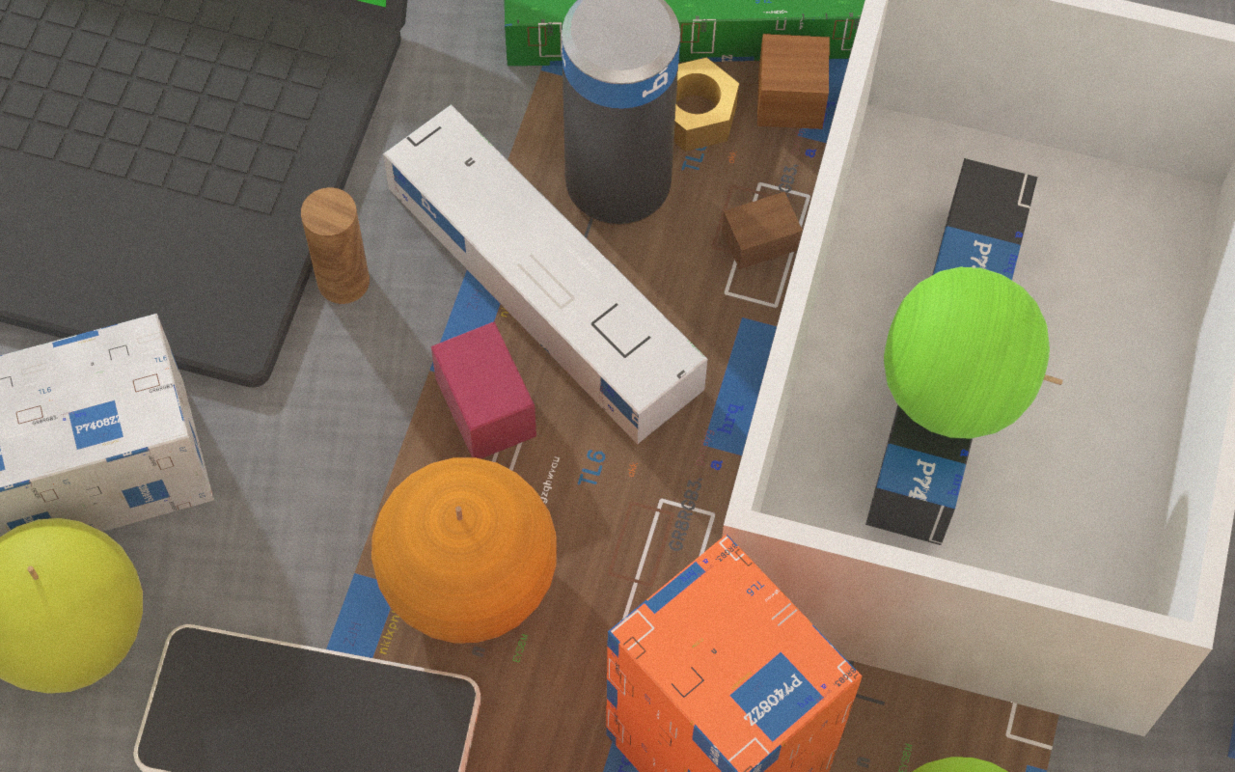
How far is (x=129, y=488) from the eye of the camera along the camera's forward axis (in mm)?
992

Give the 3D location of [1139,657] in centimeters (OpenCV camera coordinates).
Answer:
(21.4, 11.1, 90.5)

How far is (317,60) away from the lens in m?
1.12

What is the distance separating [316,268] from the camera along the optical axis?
1052mm

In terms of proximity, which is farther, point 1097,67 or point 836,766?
point 1097,67

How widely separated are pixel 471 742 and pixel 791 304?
0.24m

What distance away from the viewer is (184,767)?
96.7 centimetres

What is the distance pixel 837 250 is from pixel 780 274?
0.03m

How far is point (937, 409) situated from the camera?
0.95m

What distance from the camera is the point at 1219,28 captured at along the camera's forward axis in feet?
3.30

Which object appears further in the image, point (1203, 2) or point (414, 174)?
point (1203, 2)

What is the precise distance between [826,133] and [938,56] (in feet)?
0.25

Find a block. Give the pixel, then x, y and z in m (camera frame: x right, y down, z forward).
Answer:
[484, 391], at (-0.061, 0.002, 1.016)

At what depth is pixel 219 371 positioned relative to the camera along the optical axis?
104.8cm

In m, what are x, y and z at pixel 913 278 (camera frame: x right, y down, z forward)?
(0.145, -0.053, 1.081)

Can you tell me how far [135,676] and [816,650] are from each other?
326mm

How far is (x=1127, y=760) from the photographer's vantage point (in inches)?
38.60

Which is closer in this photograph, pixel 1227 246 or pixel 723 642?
pixel 723 642
